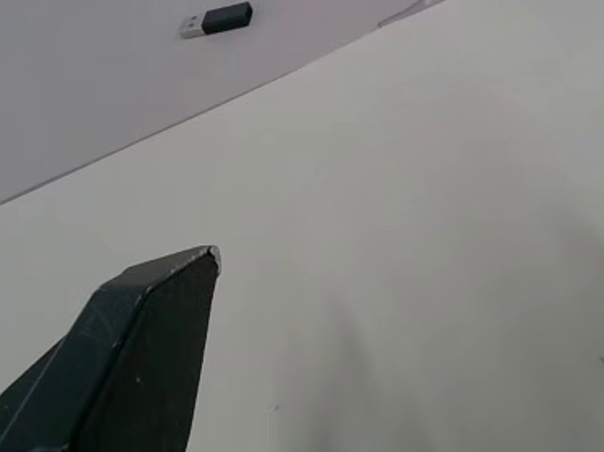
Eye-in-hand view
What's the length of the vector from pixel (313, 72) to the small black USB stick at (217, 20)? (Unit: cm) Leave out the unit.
8.4
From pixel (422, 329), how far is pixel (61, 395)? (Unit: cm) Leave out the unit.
11.7
